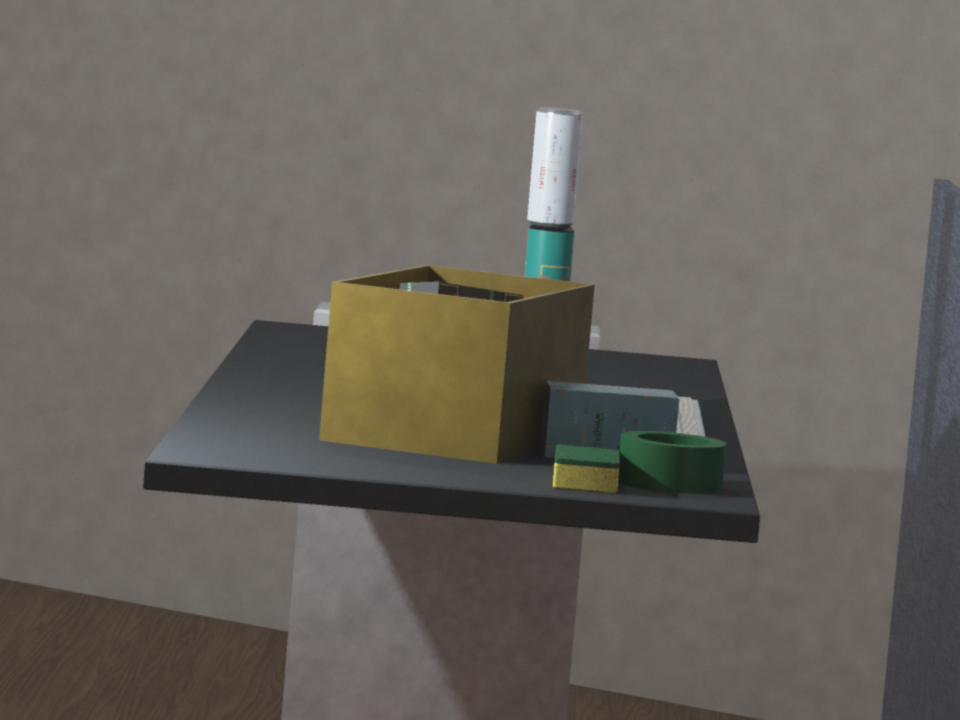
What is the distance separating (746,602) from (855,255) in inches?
27.58

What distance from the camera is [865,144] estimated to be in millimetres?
7662

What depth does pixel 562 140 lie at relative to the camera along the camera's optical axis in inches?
184.83

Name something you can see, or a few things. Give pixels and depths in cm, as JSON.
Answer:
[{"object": "sponge", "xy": [586, 469], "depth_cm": 417.8}]

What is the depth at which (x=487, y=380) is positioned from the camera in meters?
4.32

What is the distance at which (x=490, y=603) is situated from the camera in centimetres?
582.3

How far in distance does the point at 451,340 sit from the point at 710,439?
0.957 feet

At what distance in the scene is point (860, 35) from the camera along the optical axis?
7.65 meters

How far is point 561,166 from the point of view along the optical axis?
4698 mm

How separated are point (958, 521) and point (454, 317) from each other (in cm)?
76.3

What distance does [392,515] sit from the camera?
5812 mm

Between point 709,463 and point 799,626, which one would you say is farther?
point 799,626

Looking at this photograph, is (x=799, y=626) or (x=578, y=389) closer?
(x=578, y=389)

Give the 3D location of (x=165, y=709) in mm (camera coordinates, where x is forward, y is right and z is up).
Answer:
(7460, -570, -633)

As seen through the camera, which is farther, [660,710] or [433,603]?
[660,710]

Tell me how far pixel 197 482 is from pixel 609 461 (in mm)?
418

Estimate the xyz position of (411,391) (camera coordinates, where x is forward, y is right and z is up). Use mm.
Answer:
(4351, -72, -33)

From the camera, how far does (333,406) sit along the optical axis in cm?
438.0
